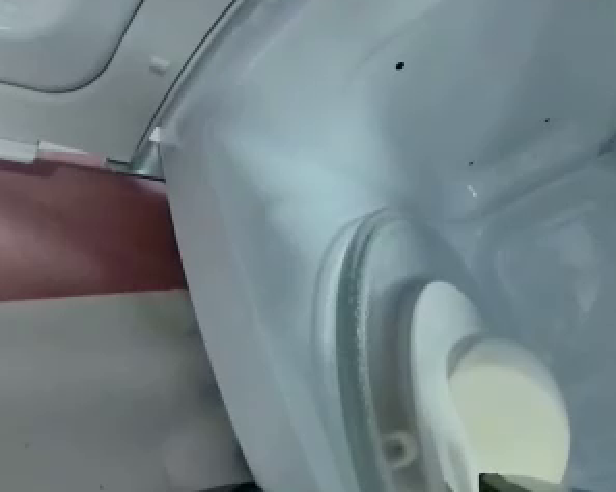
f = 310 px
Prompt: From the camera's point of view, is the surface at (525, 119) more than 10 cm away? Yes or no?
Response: yes

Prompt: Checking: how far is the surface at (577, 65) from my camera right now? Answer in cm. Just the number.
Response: 13.0

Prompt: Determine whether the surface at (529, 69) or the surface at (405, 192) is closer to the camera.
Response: surface at (529, 69)

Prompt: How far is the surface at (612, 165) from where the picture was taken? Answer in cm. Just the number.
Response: 19.4

